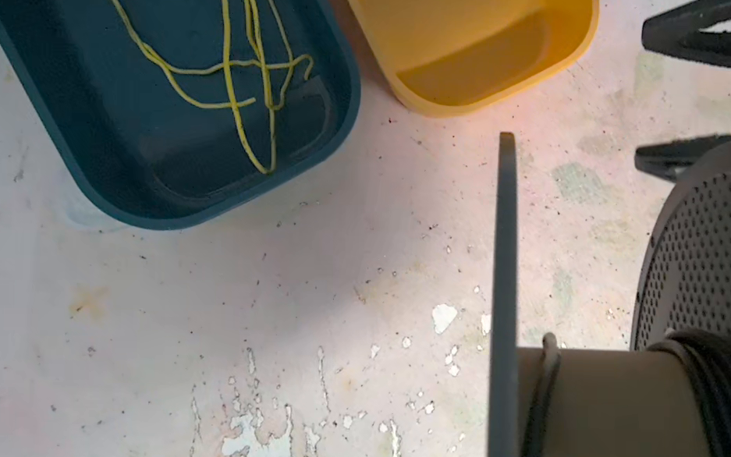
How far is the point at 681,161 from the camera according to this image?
160 millimetres

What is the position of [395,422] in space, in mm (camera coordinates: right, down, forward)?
(26, 130, 394)

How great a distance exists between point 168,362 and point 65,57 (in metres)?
0.194

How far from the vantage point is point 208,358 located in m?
0.396

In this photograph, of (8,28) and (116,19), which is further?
(116,19)

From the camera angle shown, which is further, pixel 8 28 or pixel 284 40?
pixel 284 40

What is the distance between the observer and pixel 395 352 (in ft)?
1.296

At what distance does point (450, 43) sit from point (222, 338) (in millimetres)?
255

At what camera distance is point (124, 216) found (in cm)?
33.2

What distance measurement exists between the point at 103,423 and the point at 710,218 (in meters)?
0.386

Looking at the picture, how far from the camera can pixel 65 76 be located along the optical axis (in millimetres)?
369

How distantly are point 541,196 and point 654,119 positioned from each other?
4.81 inches

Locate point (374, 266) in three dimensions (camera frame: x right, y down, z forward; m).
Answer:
(0.010, 0.026, 0.396)

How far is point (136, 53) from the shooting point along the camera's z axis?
394mm

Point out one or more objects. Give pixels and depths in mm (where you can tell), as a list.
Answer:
- yellow bin [583, 5]: 346 mm
- thin yellow-green wire [218, 5]

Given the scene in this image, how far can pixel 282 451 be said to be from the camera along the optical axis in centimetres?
39.4

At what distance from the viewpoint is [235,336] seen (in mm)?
396
